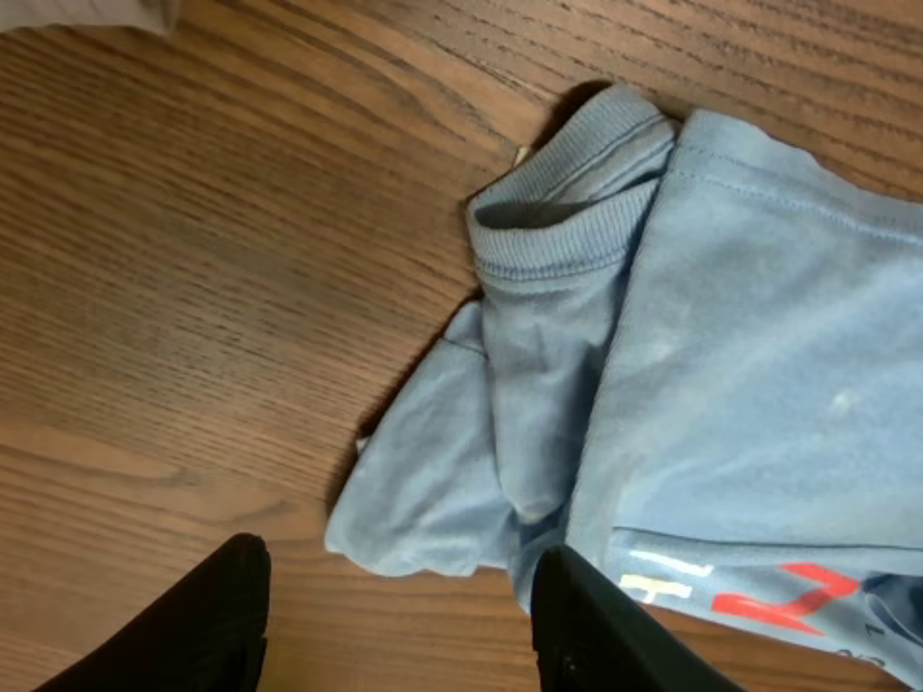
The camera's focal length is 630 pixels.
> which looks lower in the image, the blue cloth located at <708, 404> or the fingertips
The fingertips are lower in the image.
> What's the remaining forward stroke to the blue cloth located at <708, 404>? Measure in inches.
Estimated 3.9 inches.
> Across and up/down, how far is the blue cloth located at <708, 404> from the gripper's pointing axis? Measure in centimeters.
The gripper should go 9.7 centimeters to the right and 3.1 centimeters down.
